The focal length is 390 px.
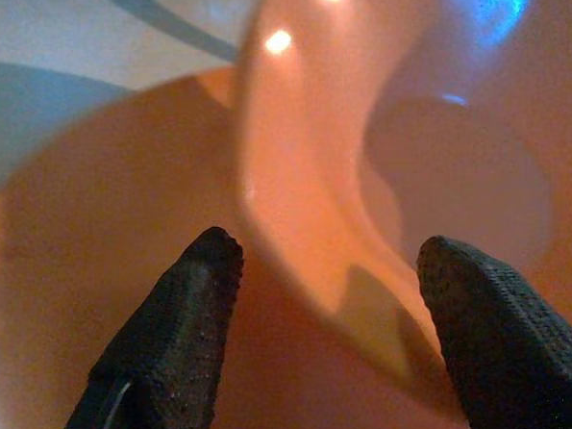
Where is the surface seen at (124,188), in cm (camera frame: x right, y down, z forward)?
(-5.9, -0.9, 14.1)

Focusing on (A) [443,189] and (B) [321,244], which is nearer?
(B) [321,244]

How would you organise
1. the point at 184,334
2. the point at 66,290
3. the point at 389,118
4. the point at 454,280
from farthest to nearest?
the point at 389,118 > the point at 66,290 > the point at 454,280 > the point at 184,334

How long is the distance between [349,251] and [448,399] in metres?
0.043

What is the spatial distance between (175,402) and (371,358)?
0.142 feet

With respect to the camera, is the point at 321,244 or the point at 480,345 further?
the point at 321,244

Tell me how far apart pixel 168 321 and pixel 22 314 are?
65 mm

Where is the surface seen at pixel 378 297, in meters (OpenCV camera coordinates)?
(0.023, 0.021, 0.097)

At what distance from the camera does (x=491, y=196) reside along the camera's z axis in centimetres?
15.8

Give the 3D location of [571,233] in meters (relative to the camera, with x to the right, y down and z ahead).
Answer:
(0.111, 0.007, 0.148)

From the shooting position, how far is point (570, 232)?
14.8cm

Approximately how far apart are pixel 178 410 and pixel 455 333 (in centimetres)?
5.7

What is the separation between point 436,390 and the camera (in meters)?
0.083

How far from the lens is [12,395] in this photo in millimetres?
91

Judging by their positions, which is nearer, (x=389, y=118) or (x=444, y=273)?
(x=444, y=273)

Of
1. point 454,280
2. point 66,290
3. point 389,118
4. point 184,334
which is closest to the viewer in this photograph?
point 184,334

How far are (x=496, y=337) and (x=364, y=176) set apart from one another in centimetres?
8.4

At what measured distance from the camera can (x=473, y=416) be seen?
7.2 cm

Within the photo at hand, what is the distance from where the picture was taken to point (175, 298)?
69 millimetres

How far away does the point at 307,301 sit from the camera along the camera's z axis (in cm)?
8.5

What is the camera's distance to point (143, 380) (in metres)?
0.055

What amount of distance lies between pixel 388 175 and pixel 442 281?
0.224 ft

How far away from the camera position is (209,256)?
0.083 meters
